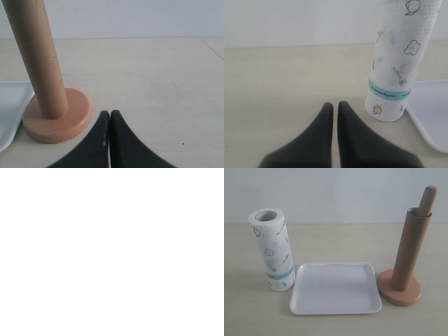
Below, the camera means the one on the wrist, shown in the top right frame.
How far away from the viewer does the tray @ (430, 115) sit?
34.8 cm.
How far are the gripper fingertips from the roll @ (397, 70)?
18.7 cm.
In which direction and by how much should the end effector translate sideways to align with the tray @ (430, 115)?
18.9 cm to the right.
